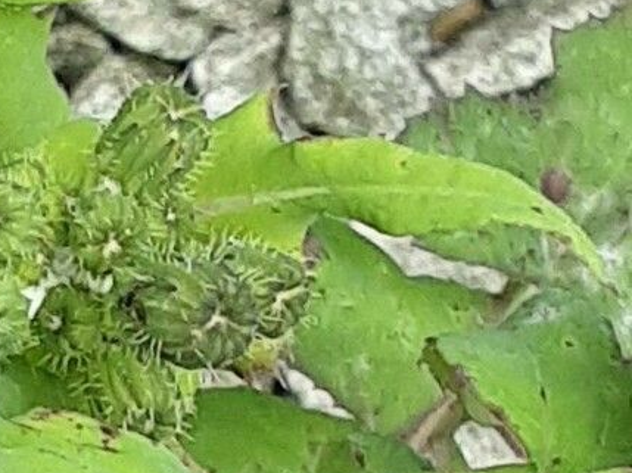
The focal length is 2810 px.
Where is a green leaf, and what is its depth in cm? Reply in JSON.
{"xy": [361, 186], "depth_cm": 26.3}
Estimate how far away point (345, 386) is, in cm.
28.5
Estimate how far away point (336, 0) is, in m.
0.369
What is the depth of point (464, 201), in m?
0.257
